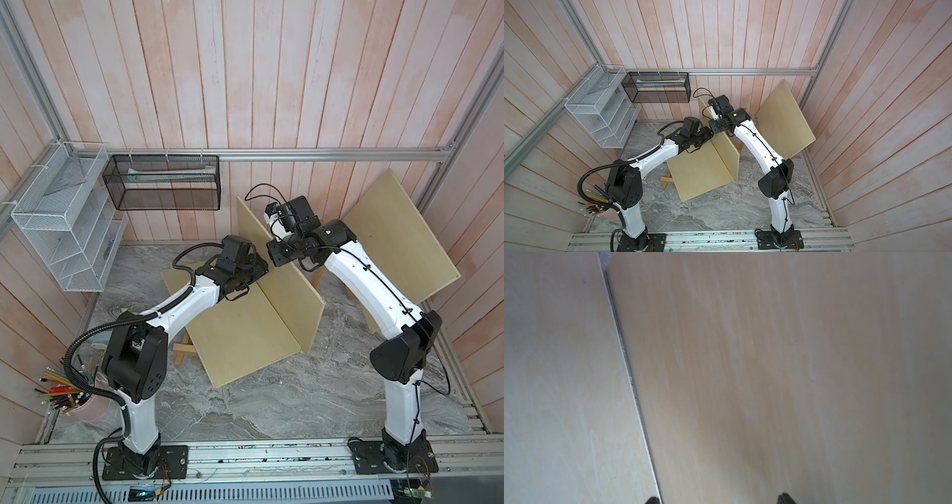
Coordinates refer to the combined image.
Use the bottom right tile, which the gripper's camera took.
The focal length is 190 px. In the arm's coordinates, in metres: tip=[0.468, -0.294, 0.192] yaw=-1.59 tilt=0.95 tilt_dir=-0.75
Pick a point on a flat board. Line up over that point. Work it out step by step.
Flat board: pixel (523, 395)
Where the gripper would land: (606, 458)
Error right in the image ≈ -0.085 m
Error up in the image ≈ 0.067 m
Image right, in the arm's axes = (cos(yaw), sin(yaw)) = (cos(-1.59), sin(-1.59)) = (-0.019, -1.000)
Image up, in the arm's axes = (-sin(yaw), cos(yaw)) = (1.000, -0.019)
Move = error right × image right + error up × image up = -0.085 × (-0.019, -1.000) + 0.067 × (1.000, -0.019) = (0.069, 0.084) m
Goal = tip + move = (0.468, -0.294) + (0.069, 0.084) = (0.537, -0.210) m
Distance to move = √(0.069² + 0.084²) = 0.109 m
Lined up before the move (within 0.02 m)? 0.109 ≥ 0.02, so no
